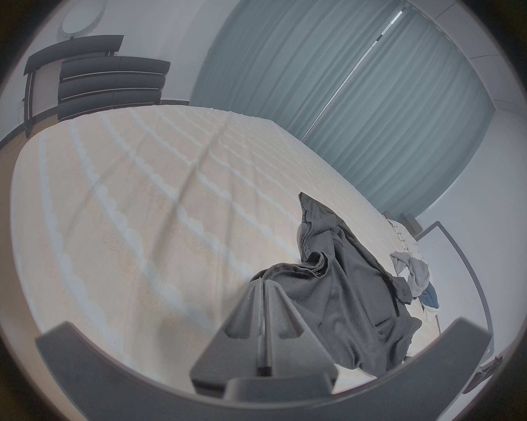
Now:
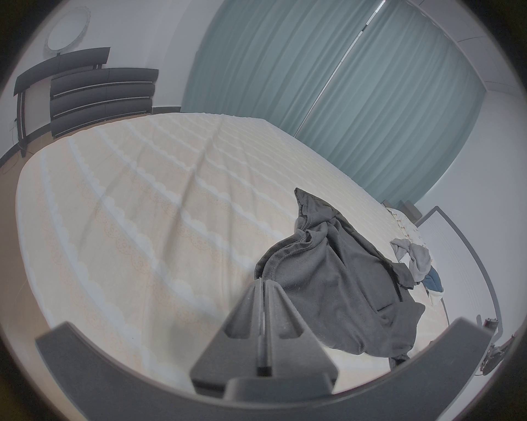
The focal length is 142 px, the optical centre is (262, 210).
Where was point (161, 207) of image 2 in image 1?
[156, 201]
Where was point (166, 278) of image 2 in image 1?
[154, 280]
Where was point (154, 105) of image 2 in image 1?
[162, 97]
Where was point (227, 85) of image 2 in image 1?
[238, 83]
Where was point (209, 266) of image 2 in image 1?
[203, 271]
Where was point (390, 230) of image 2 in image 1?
[391, 242]
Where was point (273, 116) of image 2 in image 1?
[281, 118]
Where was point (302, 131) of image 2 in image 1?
[309, 136]
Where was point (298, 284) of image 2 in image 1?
[298, 293]
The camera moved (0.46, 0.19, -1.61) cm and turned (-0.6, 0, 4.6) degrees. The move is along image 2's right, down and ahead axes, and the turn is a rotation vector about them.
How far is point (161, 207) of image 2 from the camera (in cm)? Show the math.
Match in image 1: (156, 201)
Lens distortion: too large to triangulate
Depth ≈ 16.8 cm
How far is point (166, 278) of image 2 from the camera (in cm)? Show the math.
Match in image 1: (154, 280)
Lens distortion: too large to triangulate
Depth ≈ 12.0 cm
